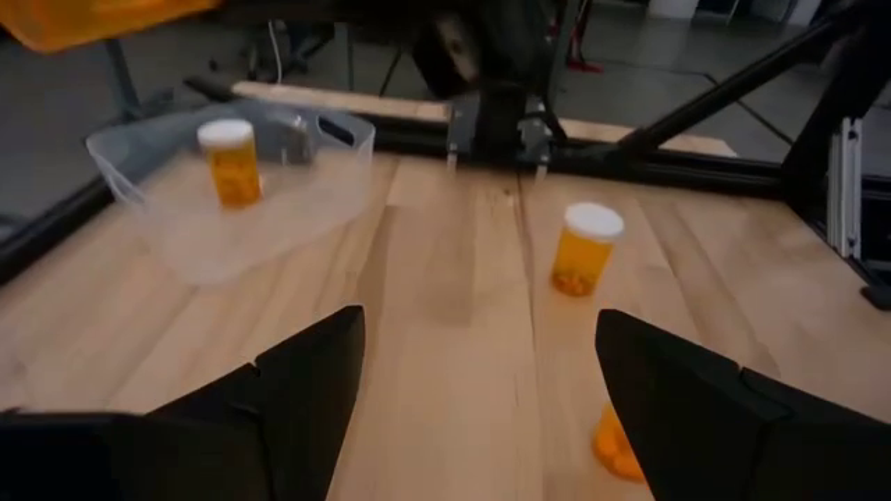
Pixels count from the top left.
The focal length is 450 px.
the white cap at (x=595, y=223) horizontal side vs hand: right
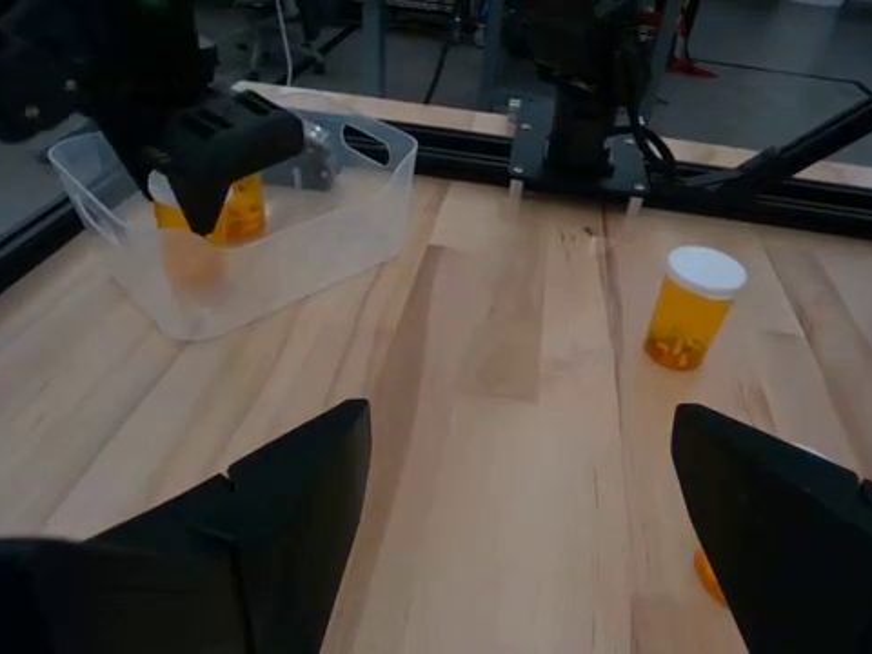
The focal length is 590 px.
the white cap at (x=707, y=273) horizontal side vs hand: right
